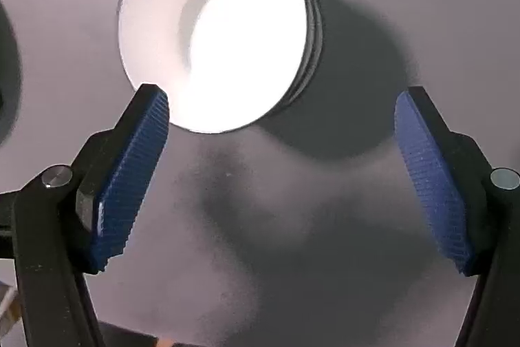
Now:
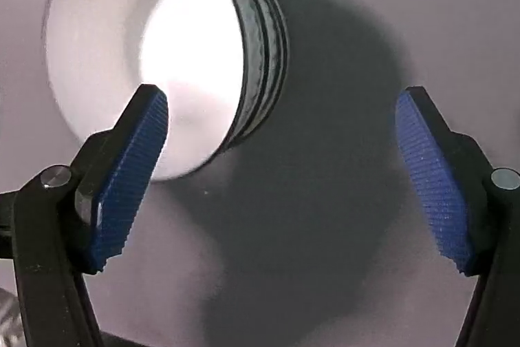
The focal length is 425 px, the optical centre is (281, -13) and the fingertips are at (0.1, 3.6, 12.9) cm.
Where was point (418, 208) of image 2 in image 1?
[418, 211]
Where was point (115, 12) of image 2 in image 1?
[174, 5]
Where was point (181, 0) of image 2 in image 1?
[234, 0]
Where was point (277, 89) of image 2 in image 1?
[301, 89]
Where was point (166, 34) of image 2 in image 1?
[213, 30]
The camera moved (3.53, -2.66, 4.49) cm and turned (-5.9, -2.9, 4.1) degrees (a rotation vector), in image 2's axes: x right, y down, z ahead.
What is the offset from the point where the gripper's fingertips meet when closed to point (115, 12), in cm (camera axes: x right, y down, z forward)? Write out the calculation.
Match in image 1: (174, 5)
Lens distortion: too large to triangulate
Estimated depth ≈ 21.7 cm
Right of the camera ≈ -9.0 cm
Down from the camera ≈ 1.3 cm
Offset = (right, down, depth) − fingertips = (-9.0, 1.3, 21.7) − (0.1, 3.6, 12.9) = (-9.1, -2.3, 8.8) cm
Between the fingers? no
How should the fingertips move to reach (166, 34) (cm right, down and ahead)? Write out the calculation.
Match in image 1: (213, 30)
Lens distortion: small
With the camera's turn undone = (213, 30) rotated by (5.9, 2.9, -4.1) degrees = (237, -10)
Parallax in x = 237 − 166 = 71 px
Pixels from centre = 237 − 281 = -44 px
Depth = (focal length × move right − pixels from centre × move ahead) ÷ parallax = (425 × 3.53 − (-44) × 4.49) ÷ 71 = (1500.25 − (-197.56)) ÷ 71 = 1697.81 ÷ 71 = 23.9 cm
Right of the camera ≈ -6.7 cm
Down from the camera ≈ 2.7 cm
Offset = (right, down, depth) − fingertips = (-6.7, 2.7, 23.9) − (0.1, 3.6, 12.9) = (-6.8, -0.9, 11.0) cm
Between the fingers? no
